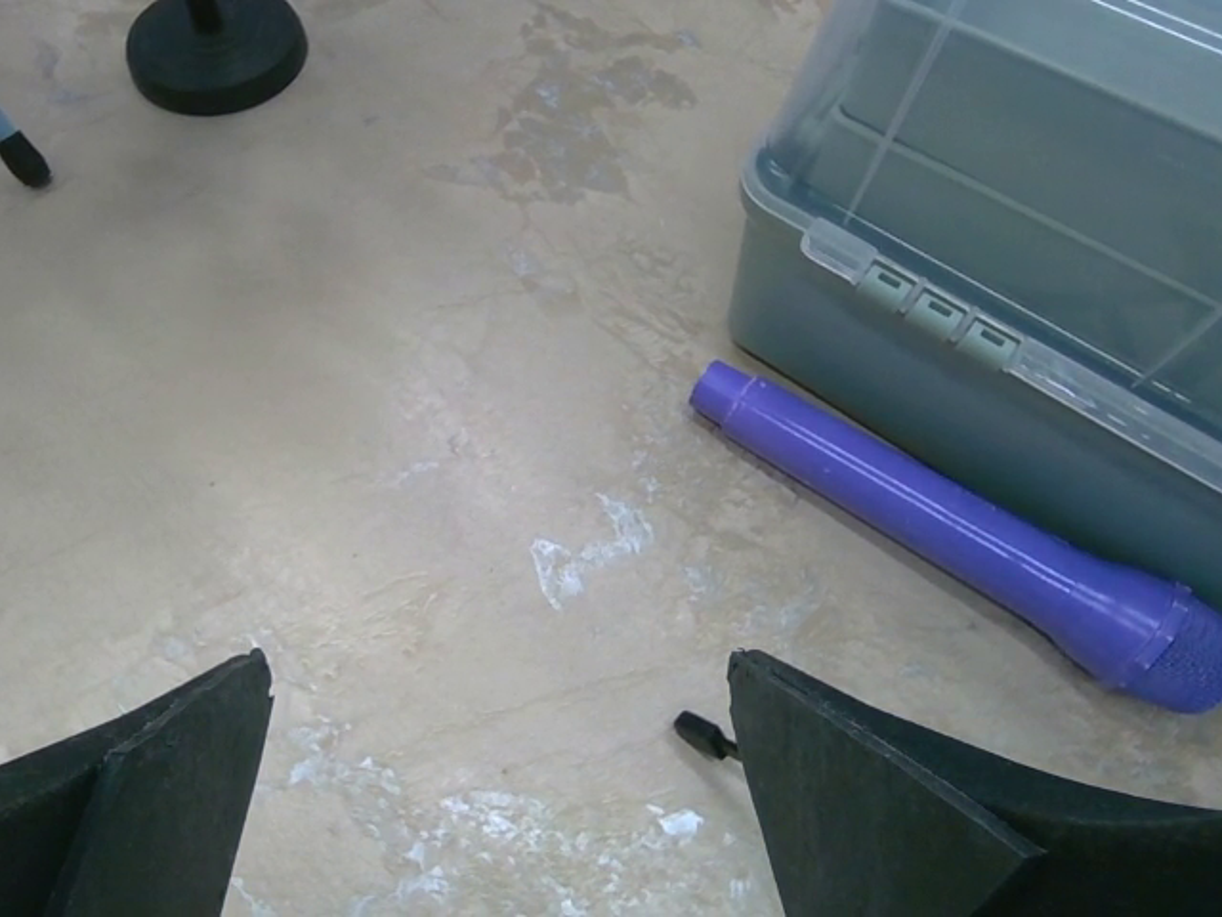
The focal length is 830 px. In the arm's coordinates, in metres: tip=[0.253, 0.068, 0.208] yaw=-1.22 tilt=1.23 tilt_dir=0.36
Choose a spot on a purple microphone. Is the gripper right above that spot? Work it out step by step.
Purple microphone: pixel (1123, 619)
Going straight down, the gripper lands at: (505, 805)
Error right in the image ≈ 0.234 m
Error up in the image ≈ 0.058 m
Image right, in the arm's axes = (cos(yaw), sin(yaw)) = (cos(-1.22), sin(-1.22)) = (0.344, -0.939)
Image up, in the arm's axes = (-sin(yaw), cos(yaw)) = (0.939, 0.344)
Move = error right × image right + error up × image up = 0.234 × (0.344, -0.939) + 0.058 × (0.939, 0.344) = (0.135, -0.200) m
New position = tip + move = (0.253, 0.068) + (0.135, -0.200) = (0.388, -0.132) m
Distance to move = √(0.135² + (-0.200)²) = 0.241 m
Lined up (within 0.02 m)? 0.241 ≥ 0.02, so no
